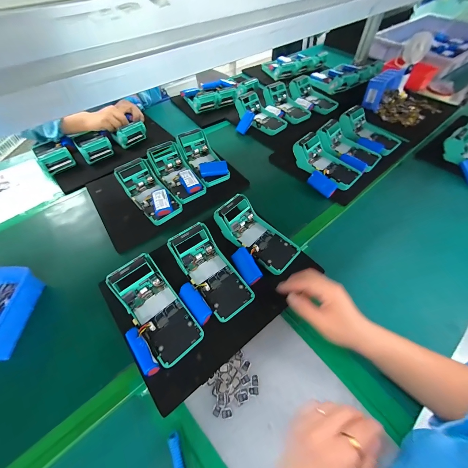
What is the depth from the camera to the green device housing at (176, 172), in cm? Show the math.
Opposite edges: (156, 146), (193, 200)
True span across the line of sight: about 15.9 cm
Span in pixels = sqrt((193 - 156)^2 + (200 - 146)^2) = 65 px
Focal length: about 220 px
Depth = focal length * true span / span in pixels = 220 * 15.9 / 65 = 53.8 cm
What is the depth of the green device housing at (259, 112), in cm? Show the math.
Opposite edges: (238, 96), (277, 133)
True span across the line of sight: about 17.1 cm
Span in pixels = sqrt((277 - 238)^2 + (133 - 96)^2) = 54 px
Depth = focal length * true span / span in pixels = 220 * 17.1 / 54 = 69.7 cm
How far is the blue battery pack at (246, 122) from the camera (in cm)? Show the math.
Opposite edges: (251, 111), (239, 134)
True span across the line of sight: about 8.1 cm
Span in pixels = sqrt((251 - 239)^2 + (134 - 111)^2) = 26 px
Depth = focal length * true span / span in pixels = 220 * 8.1 / 26 = 68.5 cm
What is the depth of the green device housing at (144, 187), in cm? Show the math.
Opposite edges: (124, 163), (169, 219)
True span across the line of sight: about 16.3 cm
Span in pixels = sqrt((169 - 124)^2 + (219 - 163)^2) = 72 px
Depth = focal length * true span / span in pixels = 220 * 16.3 / 72 = 49.8 cm
